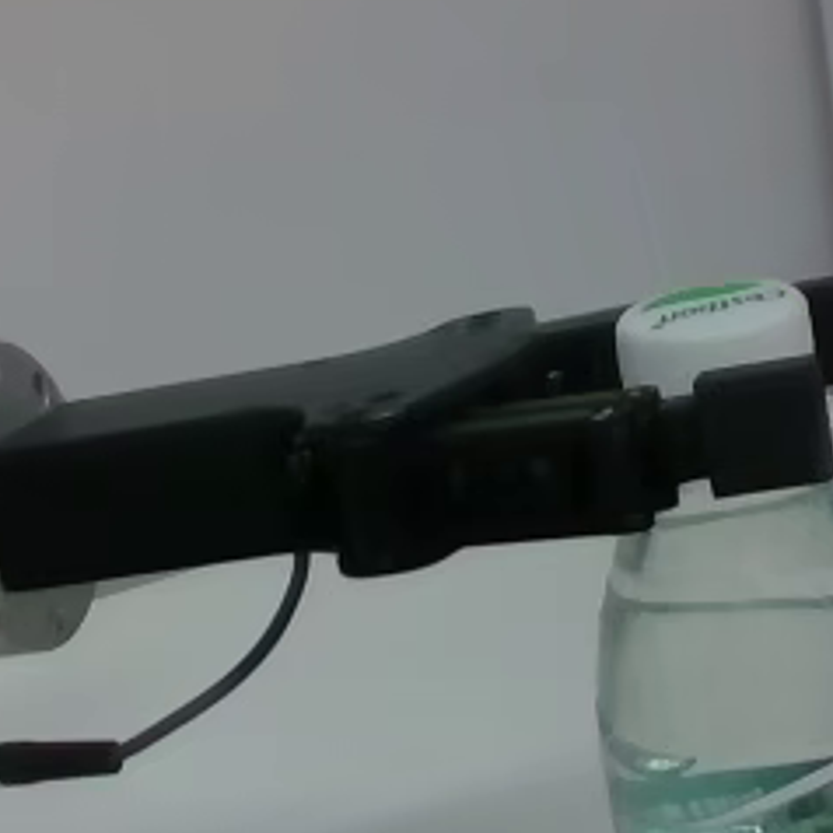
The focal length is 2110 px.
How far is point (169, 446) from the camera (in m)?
0.349
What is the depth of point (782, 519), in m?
0.357
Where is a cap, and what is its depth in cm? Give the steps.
Location: (726, 330)
Edge pixels: (621, 360), (806, 307)
Size in the image = √((806 − 621)² + (360 − 307)²) = 192 px
Real size ≈ 3.1 cm
Depth = focal length × real size / size in the image = 2110 × 3.1 / 192 = 34.1 cm
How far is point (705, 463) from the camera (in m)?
0.336
